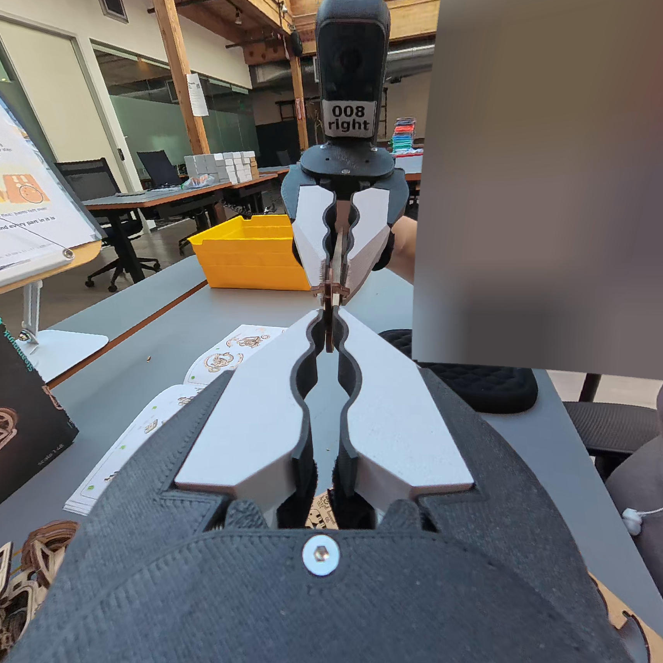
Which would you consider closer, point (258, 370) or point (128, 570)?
point (128, 570)

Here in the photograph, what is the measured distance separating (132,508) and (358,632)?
0.153 ft

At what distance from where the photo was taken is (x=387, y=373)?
94 millimetres

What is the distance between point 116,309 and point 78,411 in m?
0.297

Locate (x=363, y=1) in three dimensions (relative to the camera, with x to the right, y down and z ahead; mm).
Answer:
(18, -190, 184)

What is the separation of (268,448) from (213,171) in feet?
11.635

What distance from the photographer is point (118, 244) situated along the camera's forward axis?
254.7 cm

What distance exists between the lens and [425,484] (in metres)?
0.064

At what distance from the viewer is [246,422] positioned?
78 mm

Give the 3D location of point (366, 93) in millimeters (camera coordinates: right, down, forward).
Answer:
(24, -165, 220)

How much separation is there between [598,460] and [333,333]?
0.524 m

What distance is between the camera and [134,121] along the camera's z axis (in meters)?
4.836

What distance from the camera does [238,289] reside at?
0.630 meters

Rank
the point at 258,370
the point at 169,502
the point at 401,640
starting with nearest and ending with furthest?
1. the point at 401,640
2. the point at 169,502
3. the point at 258,370

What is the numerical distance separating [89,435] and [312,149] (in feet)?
1.135

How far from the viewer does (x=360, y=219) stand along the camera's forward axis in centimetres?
20.2

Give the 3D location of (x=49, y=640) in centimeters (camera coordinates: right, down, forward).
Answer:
(-4.1, 4.5, 4.4)

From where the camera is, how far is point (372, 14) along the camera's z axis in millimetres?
182

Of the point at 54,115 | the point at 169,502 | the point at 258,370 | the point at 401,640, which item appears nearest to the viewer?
the point at 401,640

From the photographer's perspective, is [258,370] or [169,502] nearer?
[169,502]

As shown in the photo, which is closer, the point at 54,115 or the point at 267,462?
the point at 267,462

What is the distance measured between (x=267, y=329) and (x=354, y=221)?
0.289 metres

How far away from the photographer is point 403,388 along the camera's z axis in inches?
3.47
